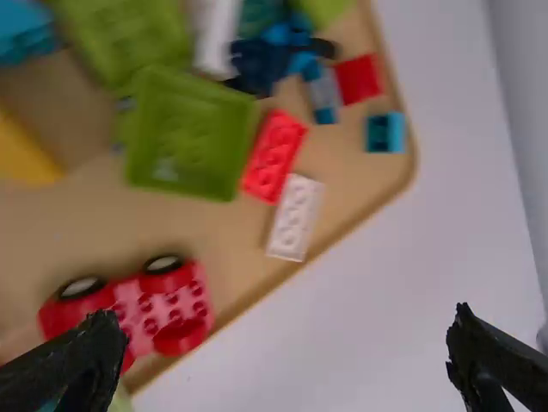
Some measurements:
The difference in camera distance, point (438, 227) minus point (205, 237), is 10.8 centimetres.
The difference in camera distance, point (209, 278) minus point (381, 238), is -7.0 centimetres.
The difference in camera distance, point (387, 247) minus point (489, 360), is 25.2 centimetres.
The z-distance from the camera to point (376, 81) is 25.3 centimetres.
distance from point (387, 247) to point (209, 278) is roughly 17.7 centimetres
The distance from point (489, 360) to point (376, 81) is 22.2 centimetres.
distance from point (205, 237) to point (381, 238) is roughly 17.2 centimetres
